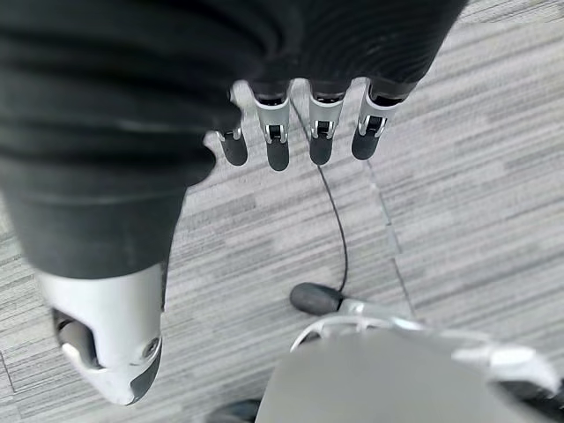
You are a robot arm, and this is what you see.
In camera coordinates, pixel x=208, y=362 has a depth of 616 mm.
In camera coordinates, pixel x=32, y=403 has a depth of 654 mm.
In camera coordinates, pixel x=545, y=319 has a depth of 569 mm.
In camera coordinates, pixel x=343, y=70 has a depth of 82 mm.
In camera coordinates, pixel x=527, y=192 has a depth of 558 mm.
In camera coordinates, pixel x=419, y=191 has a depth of 568 mm.
